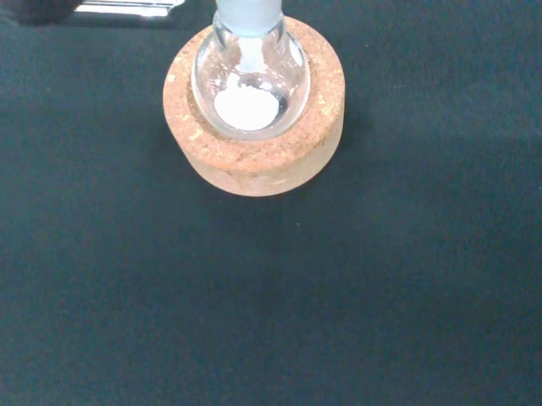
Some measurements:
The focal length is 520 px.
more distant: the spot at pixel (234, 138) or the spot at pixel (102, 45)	The spot at pixel (102, 45).
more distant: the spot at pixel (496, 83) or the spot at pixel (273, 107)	The spot at pixel (496, 83).
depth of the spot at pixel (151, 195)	24 cm.
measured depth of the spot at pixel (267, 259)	23 cm.
